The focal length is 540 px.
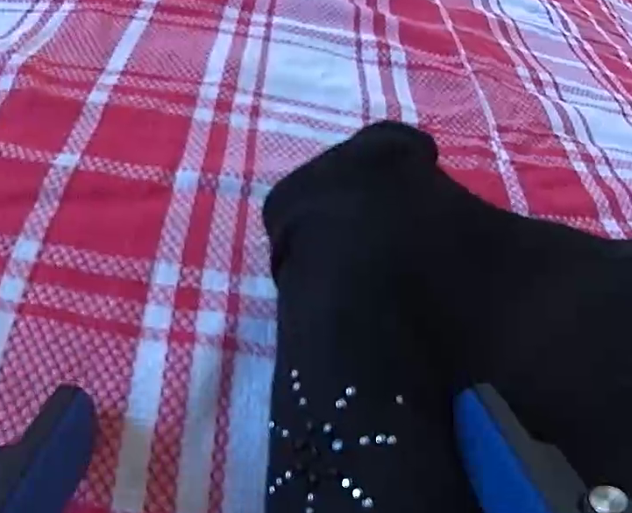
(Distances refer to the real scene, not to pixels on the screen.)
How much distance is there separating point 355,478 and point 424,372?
0.098 feet

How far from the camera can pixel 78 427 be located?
0.324 feet

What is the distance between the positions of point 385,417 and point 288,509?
0.03 meters

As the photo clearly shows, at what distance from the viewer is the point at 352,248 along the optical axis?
0.12 meters

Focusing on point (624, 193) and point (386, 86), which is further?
point (386, 86)

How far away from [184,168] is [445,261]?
0.09m

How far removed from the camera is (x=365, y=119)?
0.21 metres

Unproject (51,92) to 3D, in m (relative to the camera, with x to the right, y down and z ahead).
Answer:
(-0.100, -0.063, 0.180)

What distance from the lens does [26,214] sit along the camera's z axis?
143 millimetres

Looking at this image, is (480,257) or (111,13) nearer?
(480,257)

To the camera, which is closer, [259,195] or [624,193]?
[259,195]

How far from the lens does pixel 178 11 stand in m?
0.24

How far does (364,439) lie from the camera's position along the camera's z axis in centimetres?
9.6

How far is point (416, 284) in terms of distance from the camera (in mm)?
123

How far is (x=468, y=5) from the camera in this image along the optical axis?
1.065 feet

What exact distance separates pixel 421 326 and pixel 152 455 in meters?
0.07

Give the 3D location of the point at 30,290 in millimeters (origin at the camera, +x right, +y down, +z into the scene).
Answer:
(-76, 9, 128)

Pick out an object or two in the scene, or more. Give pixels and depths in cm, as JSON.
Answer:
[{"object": "pants", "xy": [591, 333], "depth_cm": 13.0}, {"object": "bed", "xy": [24, 90], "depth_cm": 17.8}]
